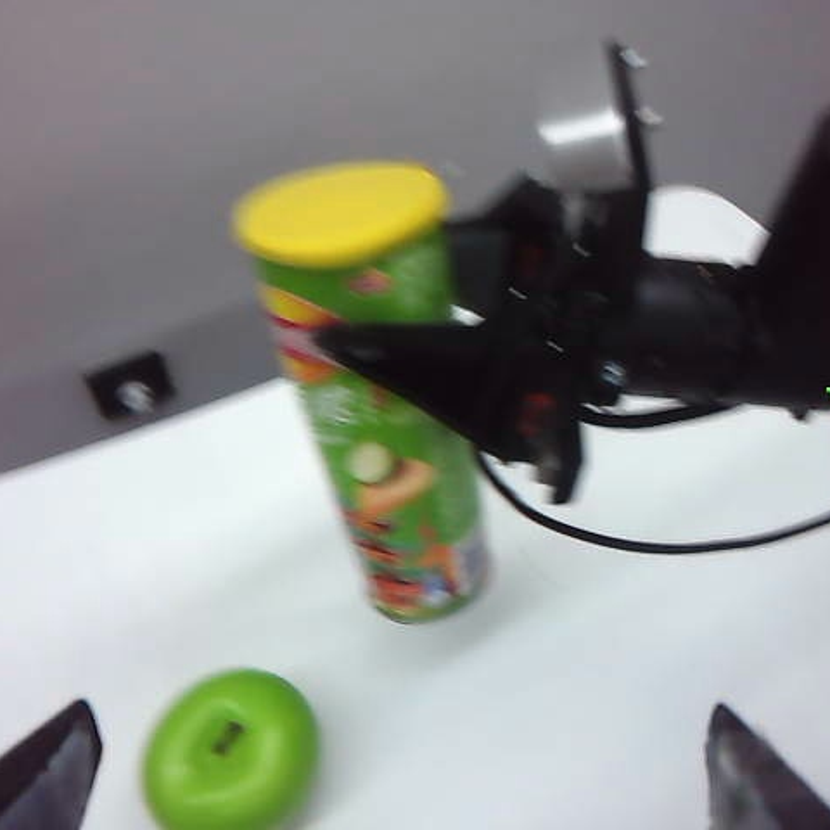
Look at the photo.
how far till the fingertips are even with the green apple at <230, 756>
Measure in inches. 6.6 in
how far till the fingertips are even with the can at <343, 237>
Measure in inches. 7.3 in
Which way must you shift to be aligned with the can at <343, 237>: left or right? left
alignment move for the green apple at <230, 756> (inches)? 3.9 in left, 8.7 in down
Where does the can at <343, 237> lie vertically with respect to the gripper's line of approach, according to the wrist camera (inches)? 0.3 in up
